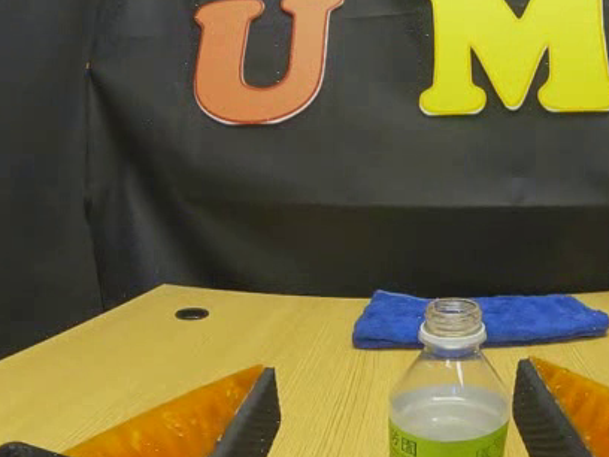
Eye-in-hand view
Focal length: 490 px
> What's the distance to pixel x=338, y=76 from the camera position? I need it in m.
0.705
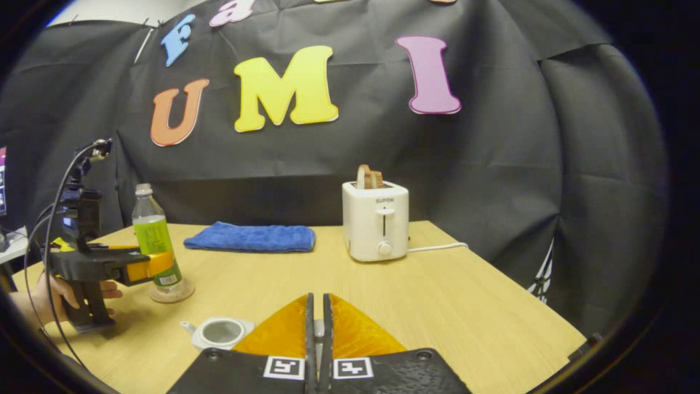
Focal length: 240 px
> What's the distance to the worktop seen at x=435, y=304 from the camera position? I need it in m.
0.310
